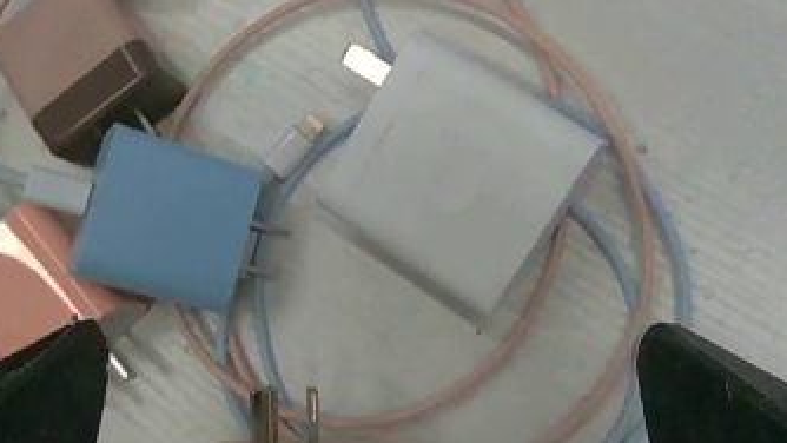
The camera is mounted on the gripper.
On the horizontal interval spanning the centers of the white charger located at <453, 173> and the blue charger located at <166, 222>, which end, right or left, is the blue charger located at <166, 222> at? Left
If the blue charger located at <166, 222> were turned to face the white charger located at <453, 173>, would it be facing to the right or left in the photo? Right
